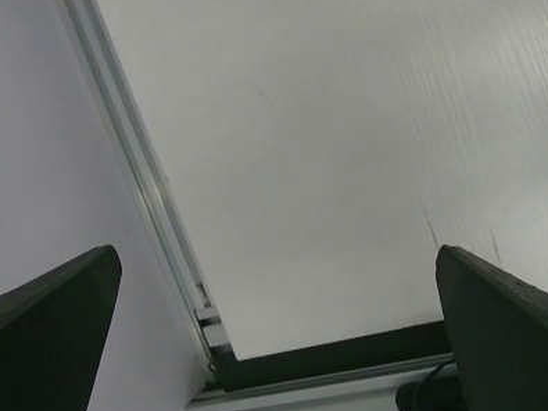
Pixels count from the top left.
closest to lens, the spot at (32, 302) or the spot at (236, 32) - The spot at (32, 302)
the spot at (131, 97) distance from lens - 49.3 cm
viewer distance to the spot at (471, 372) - 12.4 cm
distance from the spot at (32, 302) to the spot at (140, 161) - 42.4 cm
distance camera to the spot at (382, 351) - 47.1 cm
